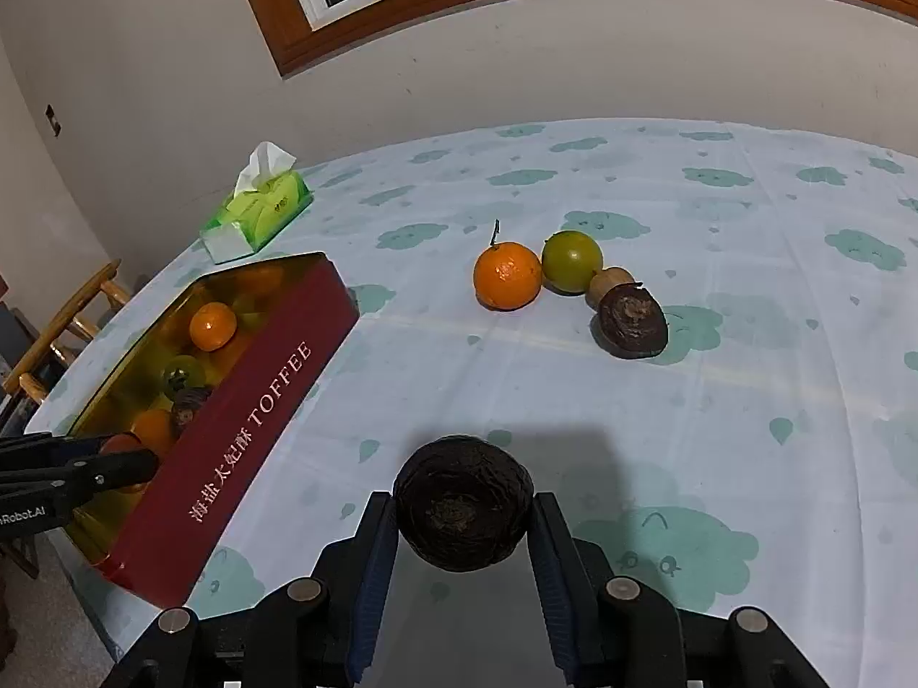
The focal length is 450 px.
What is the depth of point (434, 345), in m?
0.253
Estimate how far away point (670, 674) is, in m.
0.054
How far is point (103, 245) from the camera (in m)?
1.991
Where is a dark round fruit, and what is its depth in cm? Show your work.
Pixel: (463, 499)
Edge pixels: (402, 466), (519, 540)
Span in pixels = √((519 - 402)² + (540 - 466)²) = 138 px
True span ≈ 3.8 cm
Distance from the camera = focal length · true span / span in pixels = 450 · 3.8 / 138 = 12.4 cm
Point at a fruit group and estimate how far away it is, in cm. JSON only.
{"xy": [571, 258], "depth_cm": 23.1}
